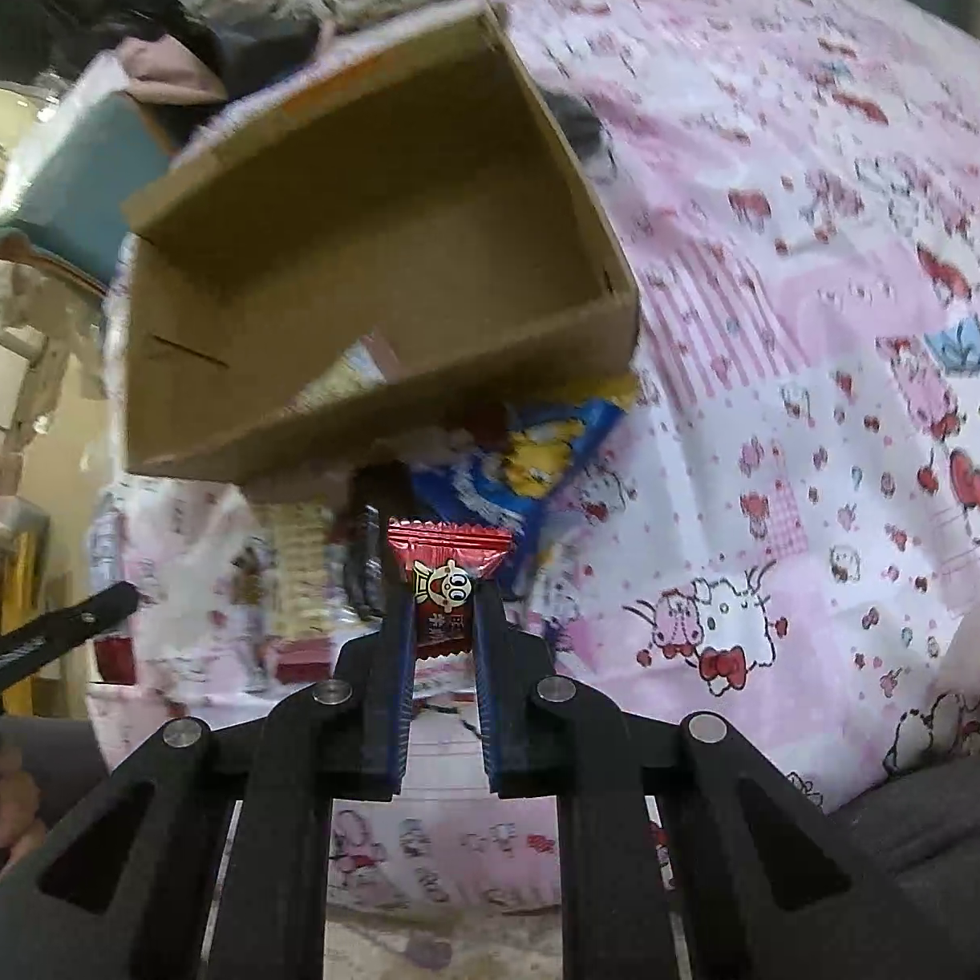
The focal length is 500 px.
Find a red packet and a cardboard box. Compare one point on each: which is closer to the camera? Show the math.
Red packet: pixel (443, 558), depth ≈ 12.7 cm
Cardboard box: pixel (412, 200), depth ≈ 31.5 cm
Depths: 12.7 < 31.5
Closer to the camera: red packet
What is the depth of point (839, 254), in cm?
19.9
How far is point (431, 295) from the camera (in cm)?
30.1
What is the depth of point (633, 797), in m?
0.051
